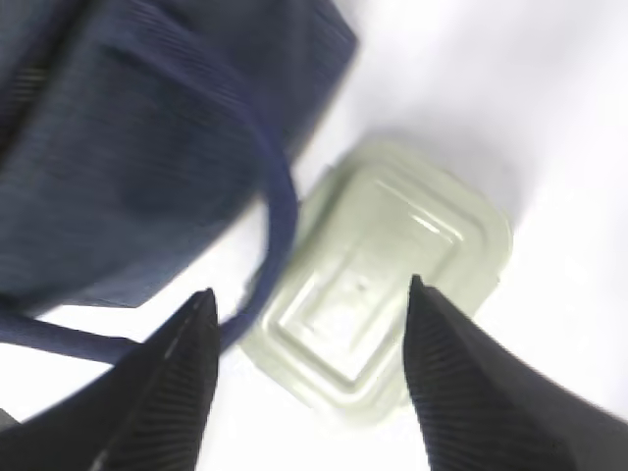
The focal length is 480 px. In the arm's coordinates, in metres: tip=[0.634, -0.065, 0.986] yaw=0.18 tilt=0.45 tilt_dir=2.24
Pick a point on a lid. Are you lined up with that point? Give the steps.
Lid: at (383, 286)
Spot straight below the gripper: (363, 258)
Error right in the picture ≈ 0.010 m
Error up in the picture ≈ -0.014 m
Picture right, in the arm's axes = (cos(yaw), sin(yaw)) = (cos(0.18), sin(0.18)) = (0.984, 0.179)
Picture up, in the arm's axes = (-sin(yaw), cos(yaw)) = (-0.179, 0.984)
Move = error right × picture right + error up × picture up = 0.010 × (0.984, 0.179) + (-0.014) × (-0.179, 0.984) = (0.012, -0.012) m
Target = tip + move = (0.634, -0.065) + (0.012, -0.012) = (0.646, -0.077) m
Distance to move = √(0.012² + (-0.012)²) = 0.017 m
Lined up (within 0.02 m)? 0.017 < 0.02, so yes
